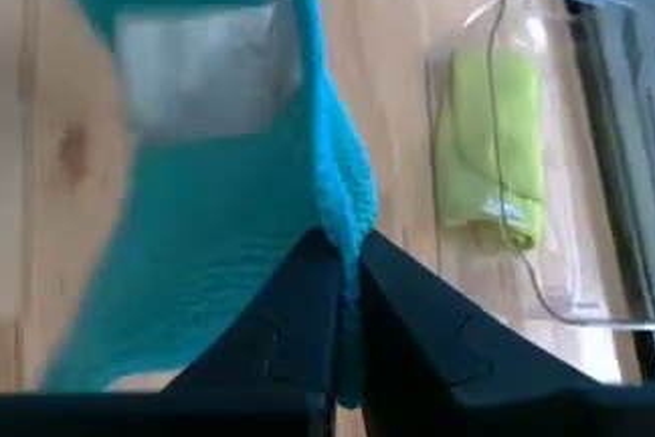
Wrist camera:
[request] For a 6 centimetres opening, is the green towel @ column 490, row 195 narrow enough? Format: JSON
[reply] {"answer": false}
[request] Looking at this picture, how long is the green towel @ column 490, row 195 in cm? Format: JSON
[reply] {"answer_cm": 17.0}
